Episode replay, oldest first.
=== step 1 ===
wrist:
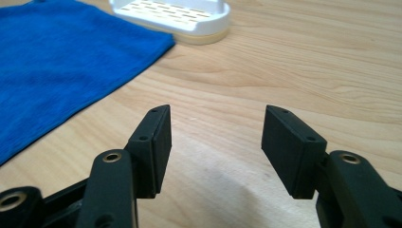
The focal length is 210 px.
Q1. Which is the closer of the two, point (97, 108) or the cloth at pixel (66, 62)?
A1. point (97, 108)

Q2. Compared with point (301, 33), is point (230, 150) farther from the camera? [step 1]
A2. No

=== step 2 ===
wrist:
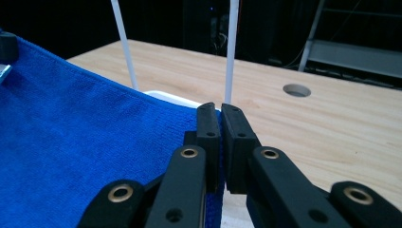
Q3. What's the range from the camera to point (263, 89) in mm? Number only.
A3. 393

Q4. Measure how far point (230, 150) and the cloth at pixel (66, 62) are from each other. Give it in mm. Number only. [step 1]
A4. 195

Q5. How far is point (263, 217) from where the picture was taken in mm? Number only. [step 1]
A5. 115

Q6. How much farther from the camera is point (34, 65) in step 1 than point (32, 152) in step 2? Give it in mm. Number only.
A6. 29

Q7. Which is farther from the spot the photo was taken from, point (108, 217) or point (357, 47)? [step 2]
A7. point (357, 47)

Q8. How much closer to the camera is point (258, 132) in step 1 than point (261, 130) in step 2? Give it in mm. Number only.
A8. 146

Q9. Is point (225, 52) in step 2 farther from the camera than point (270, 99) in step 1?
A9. Yes

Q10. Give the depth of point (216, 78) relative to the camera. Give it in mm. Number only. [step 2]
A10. 433

